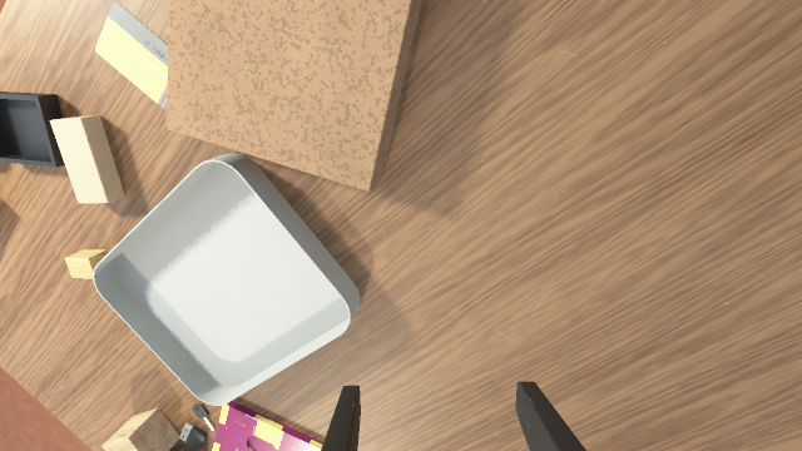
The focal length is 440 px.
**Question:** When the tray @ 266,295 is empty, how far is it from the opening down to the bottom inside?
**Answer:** roughly 29 millimetres

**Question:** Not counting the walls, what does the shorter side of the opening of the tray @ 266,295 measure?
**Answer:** roughly 205 millimetres

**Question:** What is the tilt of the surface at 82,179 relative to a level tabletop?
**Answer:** roughly 0°

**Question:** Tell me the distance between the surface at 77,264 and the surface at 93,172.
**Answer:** roughly 121 millimetres

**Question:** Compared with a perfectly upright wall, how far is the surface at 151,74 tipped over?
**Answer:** roughly 90°

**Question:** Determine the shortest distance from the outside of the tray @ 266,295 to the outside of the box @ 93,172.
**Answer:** roughly 37 millimetres

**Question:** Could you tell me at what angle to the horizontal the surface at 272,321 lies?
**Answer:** roughly 0°

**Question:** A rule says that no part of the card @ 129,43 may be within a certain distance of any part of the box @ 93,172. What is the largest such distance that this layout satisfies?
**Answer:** roughly 54 millimetres

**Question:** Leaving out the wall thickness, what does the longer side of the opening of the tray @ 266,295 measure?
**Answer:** roughly 241 millimetres

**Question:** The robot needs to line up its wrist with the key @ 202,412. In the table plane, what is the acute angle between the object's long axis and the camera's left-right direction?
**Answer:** roughly 63°

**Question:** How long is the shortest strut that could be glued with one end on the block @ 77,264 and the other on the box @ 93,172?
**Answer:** roughly 64 millimetres

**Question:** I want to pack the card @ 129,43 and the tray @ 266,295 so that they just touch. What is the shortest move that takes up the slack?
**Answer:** roughly 65 millimetres

